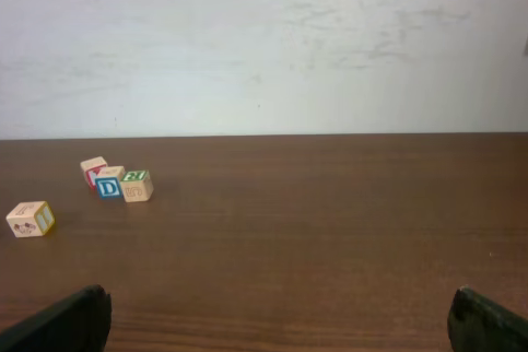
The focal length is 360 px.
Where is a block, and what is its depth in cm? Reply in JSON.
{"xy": [30, 219], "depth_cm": 39.2}
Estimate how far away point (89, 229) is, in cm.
41.1
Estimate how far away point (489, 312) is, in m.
0.078
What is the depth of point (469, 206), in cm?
41.5
